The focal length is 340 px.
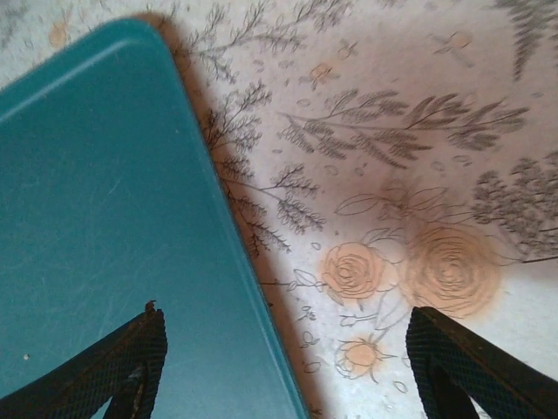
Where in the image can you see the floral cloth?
(418,131)

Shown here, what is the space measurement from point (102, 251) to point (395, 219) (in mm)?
156

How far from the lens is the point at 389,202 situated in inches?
6.08

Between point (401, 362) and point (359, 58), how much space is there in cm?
14.1

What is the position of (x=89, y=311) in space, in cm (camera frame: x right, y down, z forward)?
(-10.7, 5.5, 18.8)

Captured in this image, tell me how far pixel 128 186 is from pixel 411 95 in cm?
15.1

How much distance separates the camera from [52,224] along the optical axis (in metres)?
0.20

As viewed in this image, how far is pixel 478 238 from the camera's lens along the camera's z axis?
5.66 inches

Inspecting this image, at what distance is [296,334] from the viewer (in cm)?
16.1

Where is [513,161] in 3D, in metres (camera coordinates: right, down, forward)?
(0.099, -0.021, 0.142)

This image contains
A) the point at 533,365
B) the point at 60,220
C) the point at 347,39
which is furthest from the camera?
the point at 60,220

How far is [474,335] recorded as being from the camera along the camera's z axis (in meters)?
0.07

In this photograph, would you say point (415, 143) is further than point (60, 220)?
No

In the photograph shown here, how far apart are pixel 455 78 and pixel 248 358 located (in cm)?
15.9

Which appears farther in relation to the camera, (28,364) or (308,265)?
(28,364)

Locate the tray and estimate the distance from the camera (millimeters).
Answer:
(97, 193), 191 millimeters

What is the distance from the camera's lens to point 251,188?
17.3 cm

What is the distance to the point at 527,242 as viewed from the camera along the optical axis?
13.9 centimetres

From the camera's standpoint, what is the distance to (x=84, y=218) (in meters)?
0.19
